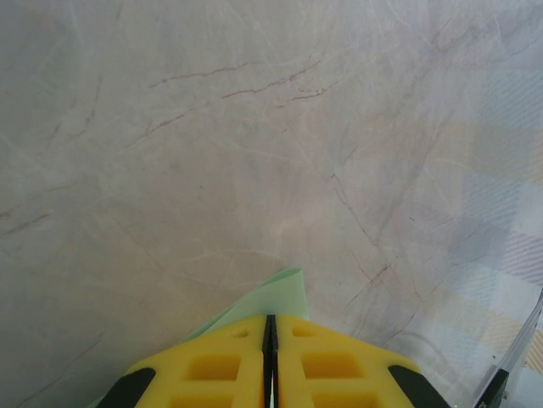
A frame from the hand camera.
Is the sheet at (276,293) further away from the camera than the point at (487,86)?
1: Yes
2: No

2

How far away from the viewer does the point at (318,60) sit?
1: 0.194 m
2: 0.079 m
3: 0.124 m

2

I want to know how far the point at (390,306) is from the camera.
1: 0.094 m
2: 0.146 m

2

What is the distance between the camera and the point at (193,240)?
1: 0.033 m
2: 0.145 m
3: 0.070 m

3

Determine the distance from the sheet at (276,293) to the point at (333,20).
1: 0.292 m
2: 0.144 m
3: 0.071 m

3

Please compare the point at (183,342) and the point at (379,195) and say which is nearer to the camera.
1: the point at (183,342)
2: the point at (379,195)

1

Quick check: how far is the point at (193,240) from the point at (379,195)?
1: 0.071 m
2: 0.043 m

1

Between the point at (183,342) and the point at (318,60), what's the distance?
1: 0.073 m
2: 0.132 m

1

